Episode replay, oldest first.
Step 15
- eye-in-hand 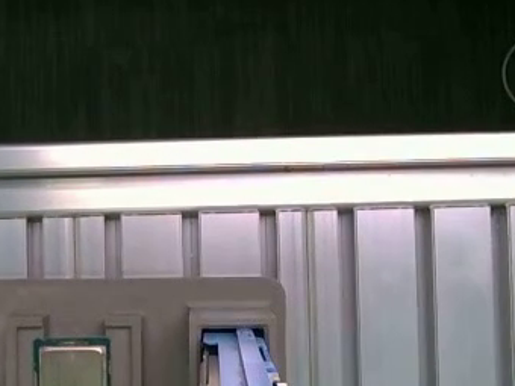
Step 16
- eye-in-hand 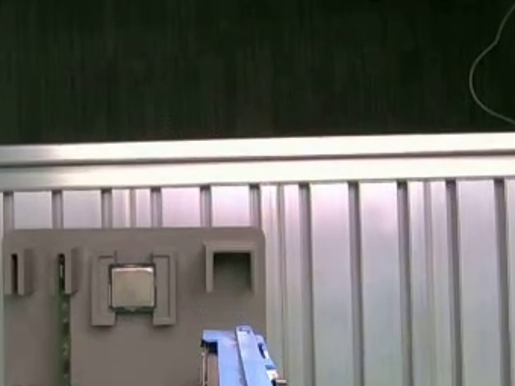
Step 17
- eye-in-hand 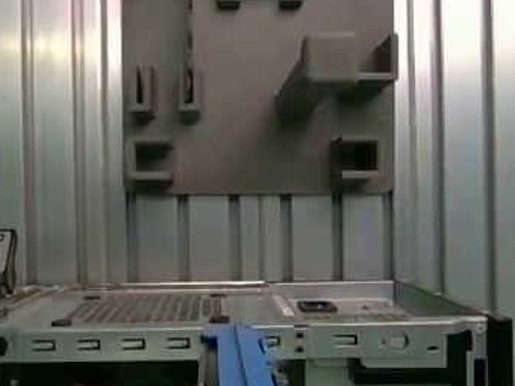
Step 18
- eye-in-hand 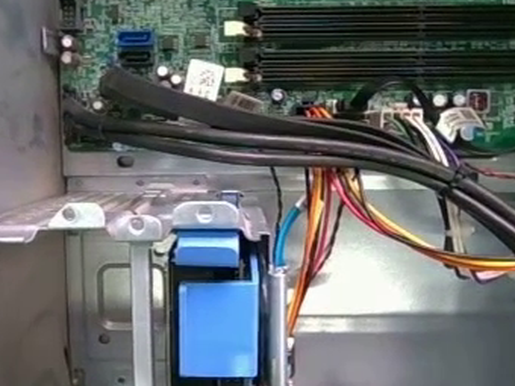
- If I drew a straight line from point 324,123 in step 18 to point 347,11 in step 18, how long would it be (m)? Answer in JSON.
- {"value_m": 0.081}
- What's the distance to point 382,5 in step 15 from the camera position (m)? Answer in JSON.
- {"value_m": 1.177}
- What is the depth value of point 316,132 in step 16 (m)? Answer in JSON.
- {"value_m": 1.327}
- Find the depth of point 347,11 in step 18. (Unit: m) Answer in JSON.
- {"value_m": 0.293}
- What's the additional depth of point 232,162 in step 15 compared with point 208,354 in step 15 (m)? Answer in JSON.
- {"value_m": 0.079}
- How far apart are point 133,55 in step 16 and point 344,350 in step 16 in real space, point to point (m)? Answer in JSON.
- {"value_m": 0.980}
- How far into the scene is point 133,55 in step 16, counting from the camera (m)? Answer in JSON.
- {"value_m": 1.297}
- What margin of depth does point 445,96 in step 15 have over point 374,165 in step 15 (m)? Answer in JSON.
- {"value_m": 0.865}
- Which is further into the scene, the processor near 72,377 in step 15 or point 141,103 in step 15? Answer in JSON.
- {"value": "point 141,103 in step 15"}
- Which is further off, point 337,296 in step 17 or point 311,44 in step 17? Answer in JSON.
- {"value": "point 337,296 in step 17"}
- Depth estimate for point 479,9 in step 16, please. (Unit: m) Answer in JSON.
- {"value_m": 1.381}
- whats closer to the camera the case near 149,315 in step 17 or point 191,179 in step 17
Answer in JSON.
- {"value": "case near 149,315 in step 17"}
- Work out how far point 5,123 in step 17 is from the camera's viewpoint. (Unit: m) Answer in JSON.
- {"value_m": 0.448}
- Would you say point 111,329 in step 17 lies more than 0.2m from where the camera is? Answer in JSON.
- {"value": true}
